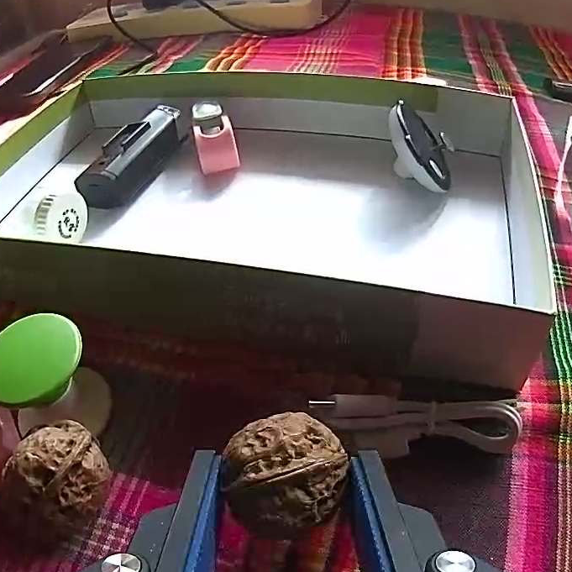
The power strip at (281, 11) lies at roughly 0.392 metres from the camera.
The direct distance between the brown wrinkled walnut at (286, 469) and the power strip at (281, 11) works out to 0.426 metres.
To grasp the brown wrinkled walnut at (286, 469), the gripper must open about 0.029 metres.
The estimated depth of the brown wrinkled walnut at (286, 469) from the camera is 0.107 metres.
